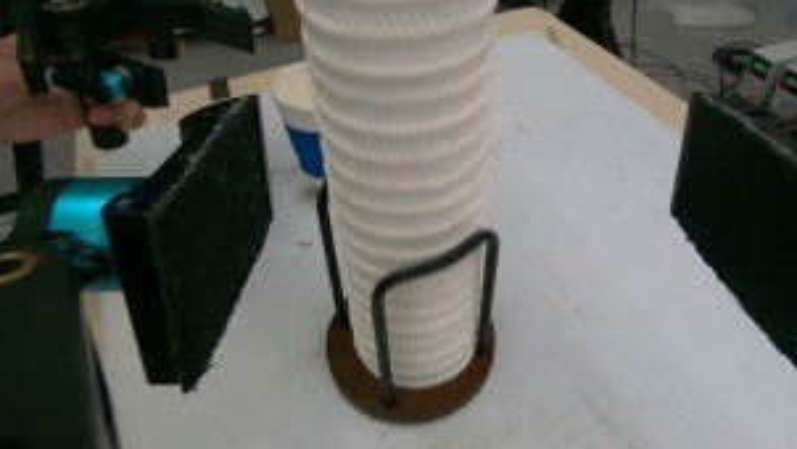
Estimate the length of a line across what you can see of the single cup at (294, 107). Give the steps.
Physical span ≈ 8.6 cm
Edge pixels: (287, 69), (307, 173)
Span in pixels = √((307 − 287)² + (173 − 69)²) = 106 px
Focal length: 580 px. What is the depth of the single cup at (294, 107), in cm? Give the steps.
Depth = focal length × physical span / span in pixels = 580 × 8.6 / 106 = 47.1 cm
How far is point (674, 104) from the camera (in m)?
0.597
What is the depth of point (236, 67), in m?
1.929
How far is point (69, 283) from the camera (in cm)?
6.3
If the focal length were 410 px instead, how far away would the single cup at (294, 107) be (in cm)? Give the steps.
Depth = focal length × physical span / span in pixels = 410 × 8.6 / 106 = 33.3 cm
